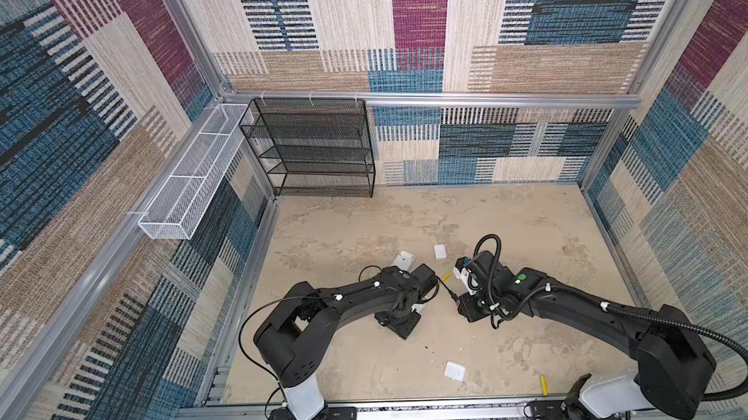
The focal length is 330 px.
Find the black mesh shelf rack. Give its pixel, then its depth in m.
(307, 148), 1.125 m
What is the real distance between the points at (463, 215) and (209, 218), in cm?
78.1
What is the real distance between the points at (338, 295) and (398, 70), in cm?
68.2
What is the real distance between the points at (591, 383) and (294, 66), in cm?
104.0
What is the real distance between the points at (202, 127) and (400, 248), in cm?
63.5
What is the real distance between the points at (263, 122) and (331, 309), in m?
0.752
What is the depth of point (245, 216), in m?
1.094
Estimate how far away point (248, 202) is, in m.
1.116
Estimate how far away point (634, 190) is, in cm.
100.0
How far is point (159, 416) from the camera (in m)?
0.717
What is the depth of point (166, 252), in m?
0.744
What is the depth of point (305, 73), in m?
0.923
